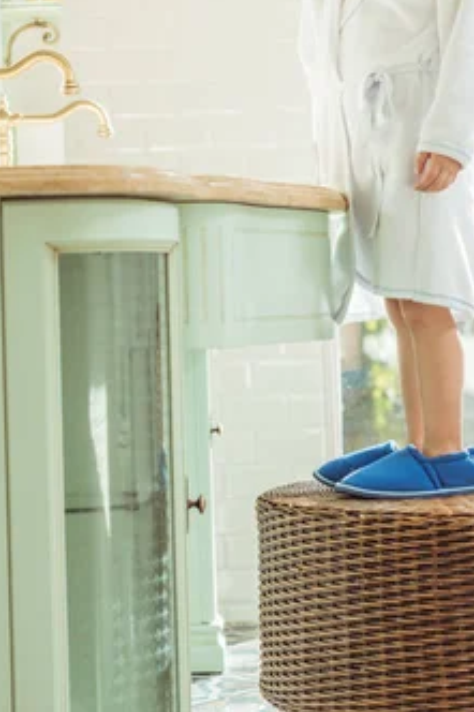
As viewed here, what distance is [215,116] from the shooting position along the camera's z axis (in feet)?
11.9

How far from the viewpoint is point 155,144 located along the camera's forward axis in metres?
3.64

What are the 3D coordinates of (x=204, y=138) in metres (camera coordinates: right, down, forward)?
(-0.07, -0.48, 3.64)

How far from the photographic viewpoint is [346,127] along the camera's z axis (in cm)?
243

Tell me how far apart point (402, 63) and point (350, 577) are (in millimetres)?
740

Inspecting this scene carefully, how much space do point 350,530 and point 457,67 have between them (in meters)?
0.66

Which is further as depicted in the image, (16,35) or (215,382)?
(215,382)

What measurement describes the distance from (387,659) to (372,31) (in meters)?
0.91

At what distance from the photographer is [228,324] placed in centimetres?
197

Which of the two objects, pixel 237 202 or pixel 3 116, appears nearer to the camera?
pixel 237 202

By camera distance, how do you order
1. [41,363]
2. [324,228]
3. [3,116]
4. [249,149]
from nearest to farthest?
[41,363] → [324,228] → [3,116] → [249,149]

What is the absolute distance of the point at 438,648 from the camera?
222 cm

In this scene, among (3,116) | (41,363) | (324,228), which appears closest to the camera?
(41,363)

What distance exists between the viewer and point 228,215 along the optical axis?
77.8 inches

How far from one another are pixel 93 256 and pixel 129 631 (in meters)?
0.43

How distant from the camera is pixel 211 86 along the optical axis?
365 centimetres

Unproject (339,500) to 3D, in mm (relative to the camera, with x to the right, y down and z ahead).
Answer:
(147, 206, 2363)

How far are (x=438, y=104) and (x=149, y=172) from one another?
591 millimetres

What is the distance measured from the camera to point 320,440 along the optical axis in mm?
3690

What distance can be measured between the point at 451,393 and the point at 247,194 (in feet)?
1.82

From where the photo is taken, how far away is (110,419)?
1.88 metres

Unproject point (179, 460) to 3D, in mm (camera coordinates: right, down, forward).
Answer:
(-68, 122, 1933)

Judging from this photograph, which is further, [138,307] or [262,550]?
[262,550]
